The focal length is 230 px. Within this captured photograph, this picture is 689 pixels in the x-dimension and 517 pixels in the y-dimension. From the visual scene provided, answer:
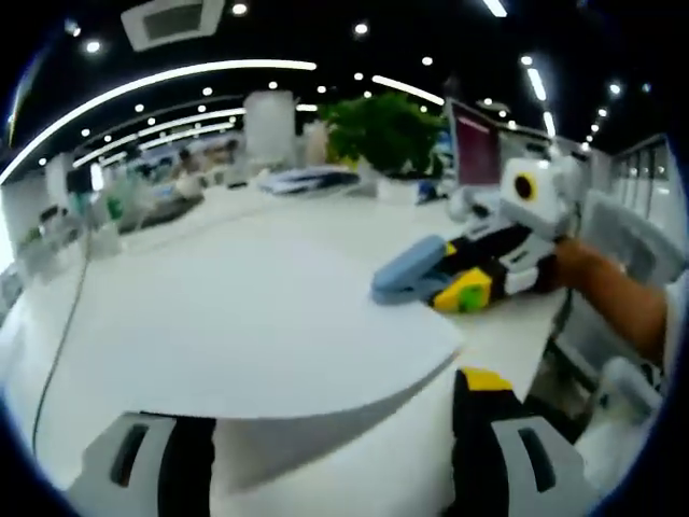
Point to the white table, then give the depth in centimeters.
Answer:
[506, 323], 15.5 centimeters

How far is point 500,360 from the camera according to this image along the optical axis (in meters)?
0.125

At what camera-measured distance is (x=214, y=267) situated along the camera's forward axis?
249 millimetres

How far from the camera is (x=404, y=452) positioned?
84 mm

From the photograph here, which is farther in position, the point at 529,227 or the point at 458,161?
the point at 458,161

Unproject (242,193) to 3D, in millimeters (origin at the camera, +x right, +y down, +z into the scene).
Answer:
(-313, -236, 663)

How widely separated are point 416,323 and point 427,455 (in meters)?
0.101

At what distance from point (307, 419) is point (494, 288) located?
0.161 m

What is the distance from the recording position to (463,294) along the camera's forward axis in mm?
159

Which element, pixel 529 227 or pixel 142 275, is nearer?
pixel 529 227

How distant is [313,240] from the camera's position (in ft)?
1.007

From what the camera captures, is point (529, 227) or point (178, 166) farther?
point (178, 166)

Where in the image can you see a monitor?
[474,135]

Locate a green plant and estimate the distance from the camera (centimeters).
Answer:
(382, 129), 42.7 centimeters

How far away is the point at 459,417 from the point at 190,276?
0.285 m

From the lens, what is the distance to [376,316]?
0.579 ft

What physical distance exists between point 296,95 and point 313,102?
1.539 feet

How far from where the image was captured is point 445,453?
0.079 metres

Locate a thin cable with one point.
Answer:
[65, 335]

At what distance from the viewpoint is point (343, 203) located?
0.481 metres

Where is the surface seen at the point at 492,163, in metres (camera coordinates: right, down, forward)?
(0.478, -0.329, 0.560)

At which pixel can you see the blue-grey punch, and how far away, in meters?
[411, 269], 0.163 meters
